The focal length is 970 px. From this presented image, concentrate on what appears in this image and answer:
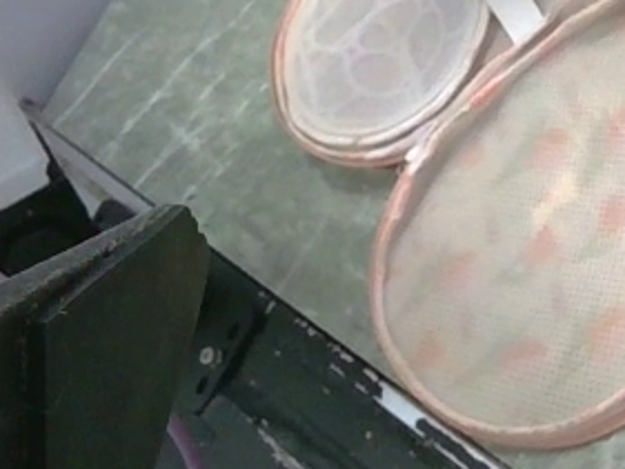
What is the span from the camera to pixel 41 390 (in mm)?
110

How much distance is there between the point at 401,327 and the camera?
0.53 meters

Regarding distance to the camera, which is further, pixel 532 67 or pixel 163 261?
pixel 532 67

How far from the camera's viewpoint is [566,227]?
477 mm

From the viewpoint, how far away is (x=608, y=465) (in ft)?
1.39

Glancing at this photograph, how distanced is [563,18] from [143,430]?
0.42 m

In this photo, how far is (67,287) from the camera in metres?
0.12

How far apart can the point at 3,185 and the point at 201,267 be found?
39.7 cm

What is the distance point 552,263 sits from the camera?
476mm

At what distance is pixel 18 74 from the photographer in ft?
2.83

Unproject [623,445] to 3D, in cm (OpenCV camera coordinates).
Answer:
(13.8, 9.5, 42.3)

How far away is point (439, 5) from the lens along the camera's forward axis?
0.57 m

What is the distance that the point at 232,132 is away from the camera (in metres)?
0.69

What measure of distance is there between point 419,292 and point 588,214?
10.5cm

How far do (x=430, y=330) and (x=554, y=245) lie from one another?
8.0 cm

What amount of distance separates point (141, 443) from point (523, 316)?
363 millimetres

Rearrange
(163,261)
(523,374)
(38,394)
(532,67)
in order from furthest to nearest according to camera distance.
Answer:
(532,67) > (523,374) > (163,261) > (38,394)

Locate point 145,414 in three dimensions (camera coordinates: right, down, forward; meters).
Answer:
(-0.021, 0.023, 0.138)

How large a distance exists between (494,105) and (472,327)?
0.12 meters

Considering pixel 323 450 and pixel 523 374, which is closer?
pixel 523 374

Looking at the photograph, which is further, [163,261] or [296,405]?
[296,405]

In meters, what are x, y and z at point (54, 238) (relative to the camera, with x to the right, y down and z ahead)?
(-0.134, 0.000, 0.564)

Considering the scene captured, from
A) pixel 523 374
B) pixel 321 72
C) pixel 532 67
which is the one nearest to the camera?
pixel 523 374
